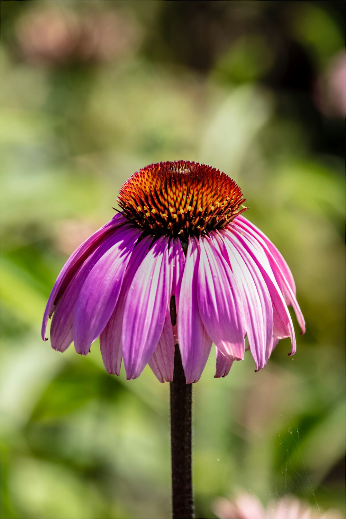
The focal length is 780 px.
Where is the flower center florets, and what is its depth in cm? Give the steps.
Pixel: (180, 199)
Edge pixels: (118, 199), (244, 200)
Size in the image = √((244 - 118)² + (200 - 199)²) = 126 px
Real size ≈ 3.4 cm
Depth = focal length · real size / size in the image = 780 · 3.4 / 126 = 21.0 cm
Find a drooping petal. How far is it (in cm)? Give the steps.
Pixel: (191, 319)
Edge pixels: (189, 238), (193, 381)
Size in the image = √((193 - 189)² + (381 - 238)²) = 143 px
Real size ≈ 3.4 cm
Depth = focal length · real size / size in the image = 780 · 3.4 / 143 = 18.5 cm
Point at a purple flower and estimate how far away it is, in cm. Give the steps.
Pixel: (174, 279)
Edge pixels: (48, 302), (282, 260)
Size in the image = √((282 - 48)² + (302 - 260)²) = 238 px
Real size ≈ 6.0 cm
Depth = focal length · real size / size in the image = 780 · 6.0 / 238 = 19.7 cm
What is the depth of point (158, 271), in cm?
18.9
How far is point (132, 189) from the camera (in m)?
0.21
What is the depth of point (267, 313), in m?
0.19
